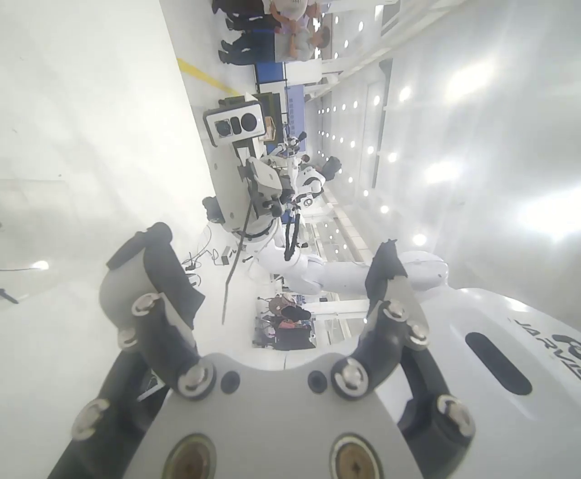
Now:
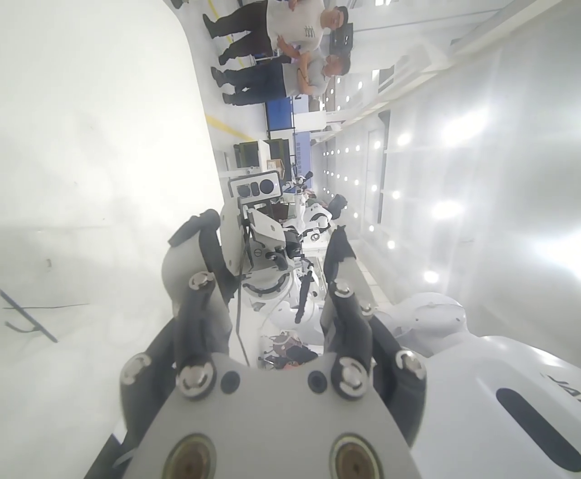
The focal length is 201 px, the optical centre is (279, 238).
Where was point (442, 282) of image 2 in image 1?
[429, 244]
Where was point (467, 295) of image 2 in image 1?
[452, 256]
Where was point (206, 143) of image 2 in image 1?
[179, 90]
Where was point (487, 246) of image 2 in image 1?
[476, 209]
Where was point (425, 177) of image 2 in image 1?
[424, 137]
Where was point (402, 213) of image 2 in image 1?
[397, 177]
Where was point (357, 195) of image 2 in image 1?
[353, 158]
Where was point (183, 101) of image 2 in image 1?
[143, 33]
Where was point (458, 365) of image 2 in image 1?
[434, 314]
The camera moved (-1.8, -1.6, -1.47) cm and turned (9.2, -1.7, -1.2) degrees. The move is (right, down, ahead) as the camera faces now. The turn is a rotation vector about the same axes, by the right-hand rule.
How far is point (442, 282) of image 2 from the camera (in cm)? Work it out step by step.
In image 1: (429, 244)
Lens distortion: small
Without the rotation = (429, 244) rotated by (-9.2, 1.7, 1.2) degrees = (441, 281)
Disparity in x = 441 − 442 = -1 px, too small to triangulate
Estimated depth ≈ 432.6 cm
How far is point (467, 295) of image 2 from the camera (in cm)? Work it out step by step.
In image 1: (452, 256)
Lens distortion: small
Without the rotation = (452, 256) rotated by (-9.2, 1.7, 1.2) degrees = (467, 294)
Disparity in y = 294 − 295 = -1 px, too small to triangulate
Estimated depth ≈ 389.6 cm
